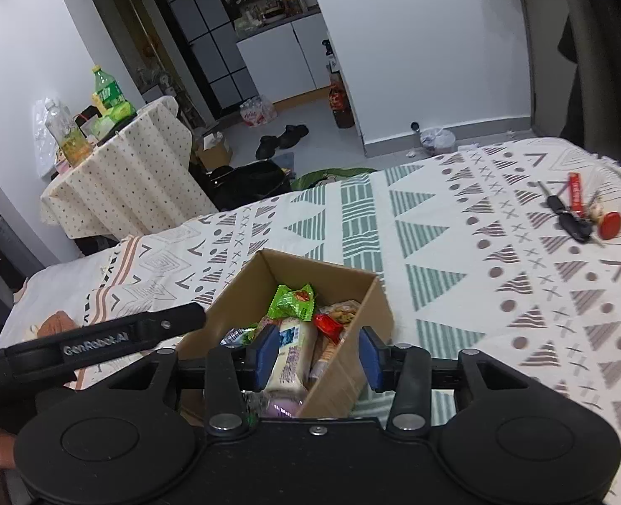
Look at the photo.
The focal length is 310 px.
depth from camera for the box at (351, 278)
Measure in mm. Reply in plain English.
The box at (351, 278) has a depth from the camera of 296 millimeters.
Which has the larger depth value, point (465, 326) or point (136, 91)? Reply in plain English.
Comparing point (136, 91) and point (465, 326), the more distant object is point (136, 91).
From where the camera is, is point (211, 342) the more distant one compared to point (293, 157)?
No
